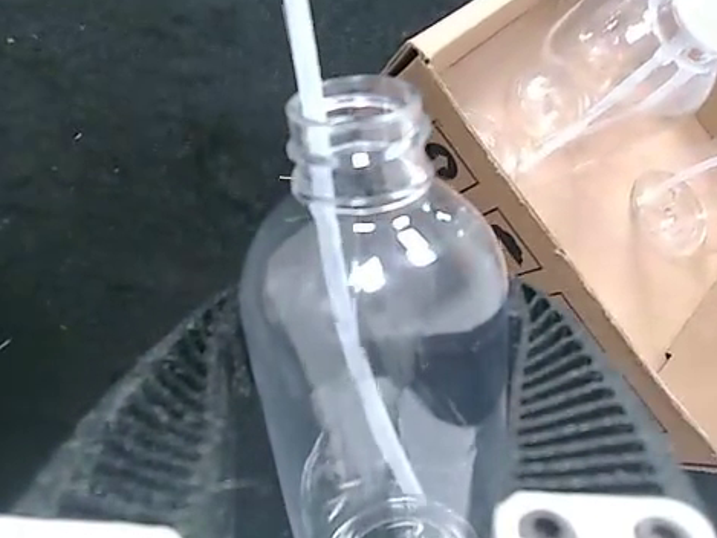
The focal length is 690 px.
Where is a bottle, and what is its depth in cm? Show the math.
Location: (375, 529)
Opposite edges: (245, 333), (508, 333)
Apparent size = 508 - 245 = 263 px
Actual size ~ 4.4 cm
Distance = focal length * actual size / apparent size = 690 * 4.4 / 263 = 11.5 cm
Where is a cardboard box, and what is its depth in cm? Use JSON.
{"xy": [708, 338], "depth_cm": 26.4}
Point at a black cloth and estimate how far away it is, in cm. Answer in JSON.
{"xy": [90, 78], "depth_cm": 21.2}
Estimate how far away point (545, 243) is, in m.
0.201
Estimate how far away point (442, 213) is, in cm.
11.2
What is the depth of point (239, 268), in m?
0.214
